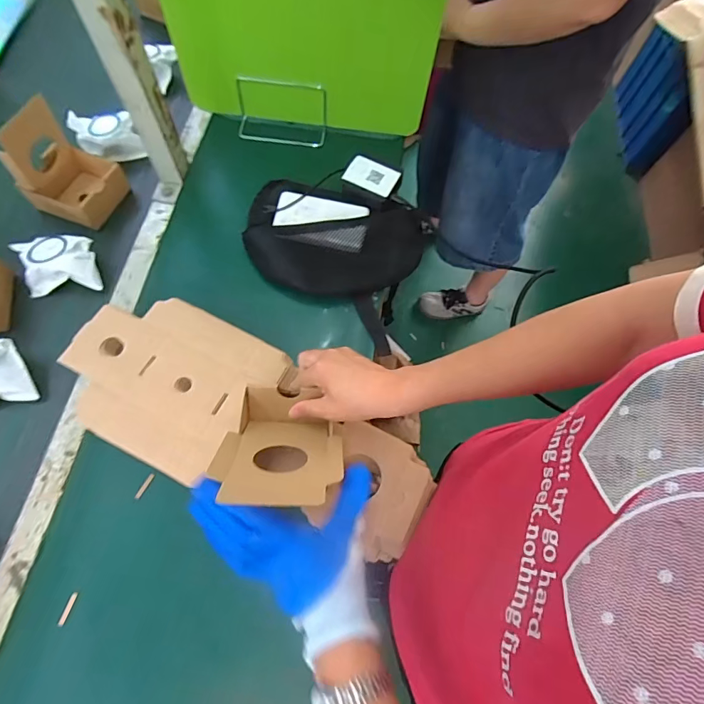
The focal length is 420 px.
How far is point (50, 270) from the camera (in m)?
0.590
